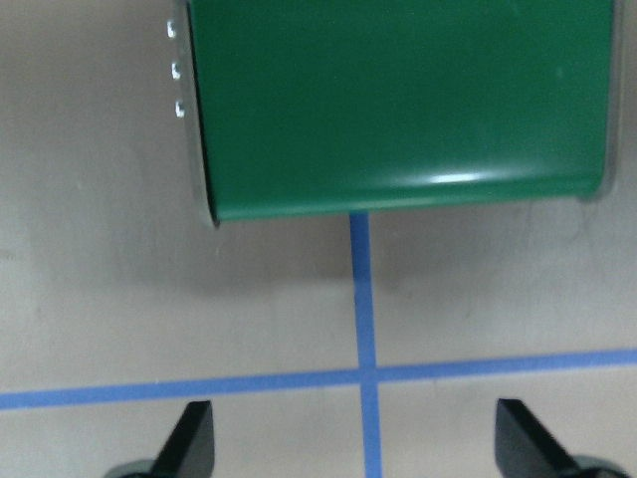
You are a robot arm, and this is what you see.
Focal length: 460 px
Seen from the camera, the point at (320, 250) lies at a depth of 10 in.
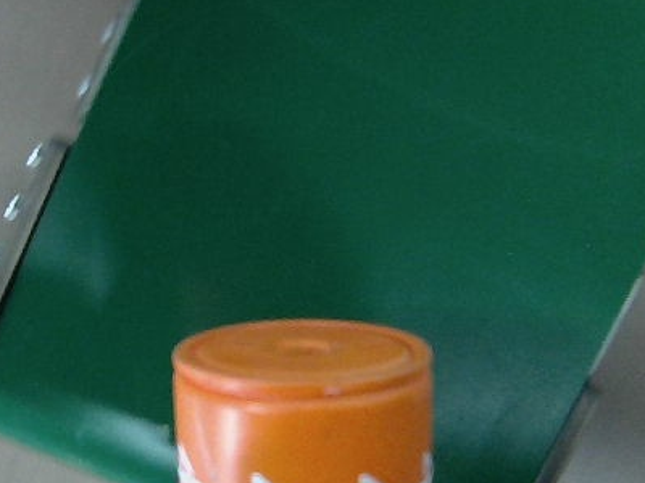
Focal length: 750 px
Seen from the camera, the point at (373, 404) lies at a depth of 5 in.
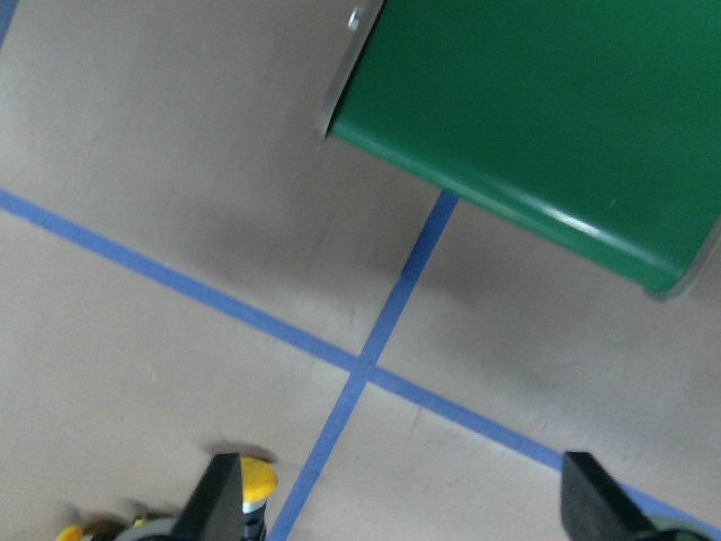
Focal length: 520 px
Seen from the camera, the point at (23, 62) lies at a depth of 10 in.
